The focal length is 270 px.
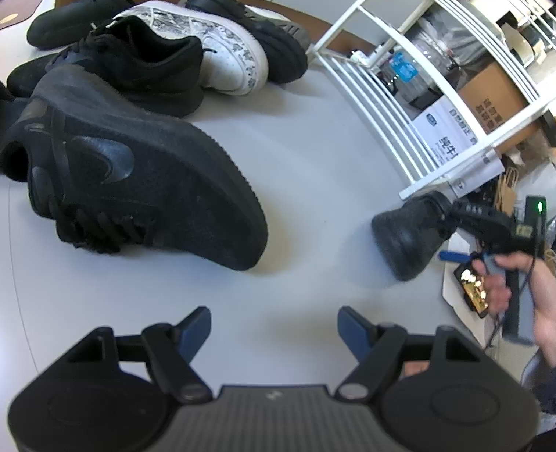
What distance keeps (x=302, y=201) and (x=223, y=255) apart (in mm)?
164

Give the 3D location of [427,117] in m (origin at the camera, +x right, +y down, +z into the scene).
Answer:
(0.461, -0.343, 0.715)

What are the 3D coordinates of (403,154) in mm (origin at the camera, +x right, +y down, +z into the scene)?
(312, -182, 621)

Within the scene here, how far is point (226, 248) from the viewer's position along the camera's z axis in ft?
0.800

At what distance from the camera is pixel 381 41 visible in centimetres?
75.7

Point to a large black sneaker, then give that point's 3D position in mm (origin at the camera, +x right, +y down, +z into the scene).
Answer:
[129, 179], at (-114, -38, 188)

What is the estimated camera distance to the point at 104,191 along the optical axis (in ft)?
0.595

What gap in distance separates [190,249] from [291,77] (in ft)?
1.288

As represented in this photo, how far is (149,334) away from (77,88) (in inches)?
8.58

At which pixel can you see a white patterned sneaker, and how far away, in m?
(221,50), 0.336 m

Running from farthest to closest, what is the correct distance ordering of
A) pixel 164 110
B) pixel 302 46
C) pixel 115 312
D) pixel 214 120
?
pixel 302 46 → pixel 214 120 → pixel 164 110 → pixel 115 312

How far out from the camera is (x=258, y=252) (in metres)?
0.254

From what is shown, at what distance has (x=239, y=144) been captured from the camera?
0.368 meters

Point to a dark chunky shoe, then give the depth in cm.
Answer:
[276, 43], 41.0 cm

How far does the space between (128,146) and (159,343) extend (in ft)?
0.539

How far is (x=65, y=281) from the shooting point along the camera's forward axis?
0.195 m

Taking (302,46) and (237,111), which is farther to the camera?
(302,46)

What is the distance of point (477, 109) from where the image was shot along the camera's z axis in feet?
2.341

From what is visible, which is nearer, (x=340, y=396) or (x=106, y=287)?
(x=340, y=396)

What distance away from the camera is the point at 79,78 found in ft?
0.555
